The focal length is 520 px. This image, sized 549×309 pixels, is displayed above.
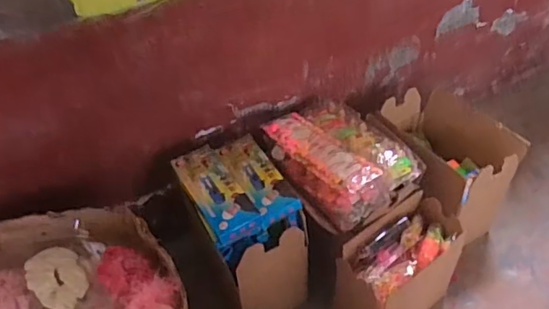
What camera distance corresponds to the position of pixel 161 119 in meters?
0.86

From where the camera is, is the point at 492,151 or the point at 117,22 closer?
the point at 117,22

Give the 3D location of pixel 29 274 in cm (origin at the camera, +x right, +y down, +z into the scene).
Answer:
(-31.2, 15.3, 67.9)

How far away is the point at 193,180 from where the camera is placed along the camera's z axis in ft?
2.63

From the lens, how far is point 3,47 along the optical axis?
25.67 inches

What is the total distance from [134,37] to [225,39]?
5.47 inches

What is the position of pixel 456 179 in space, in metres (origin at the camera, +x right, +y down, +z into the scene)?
(0.310, 0.042, 0.879)

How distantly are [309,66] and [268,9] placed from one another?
0.18 metres

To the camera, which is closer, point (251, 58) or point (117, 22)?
point (117, 22)

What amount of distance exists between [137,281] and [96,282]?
0.06m

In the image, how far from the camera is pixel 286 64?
931mm

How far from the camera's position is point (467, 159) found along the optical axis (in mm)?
1034

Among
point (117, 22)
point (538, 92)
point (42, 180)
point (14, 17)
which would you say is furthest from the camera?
point (538, 92)

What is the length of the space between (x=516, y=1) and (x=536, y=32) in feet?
0.55

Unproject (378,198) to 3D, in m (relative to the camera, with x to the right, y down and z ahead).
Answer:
(0.166, 0.071, 0.829)

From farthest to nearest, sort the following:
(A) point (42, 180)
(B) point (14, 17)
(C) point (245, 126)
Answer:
(C) point (245, 126) → (A) point (42, 180) → (B) point (14, 17)

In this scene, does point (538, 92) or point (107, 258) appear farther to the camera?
point (538, 92)

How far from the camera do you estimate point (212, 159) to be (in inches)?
32.94

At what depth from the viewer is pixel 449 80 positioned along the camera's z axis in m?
1.29

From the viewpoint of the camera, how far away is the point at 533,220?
108.5 cm

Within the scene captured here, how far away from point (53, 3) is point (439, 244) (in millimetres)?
657

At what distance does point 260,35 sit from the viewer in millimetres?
844

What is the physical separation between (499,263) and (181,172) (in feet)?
2.09
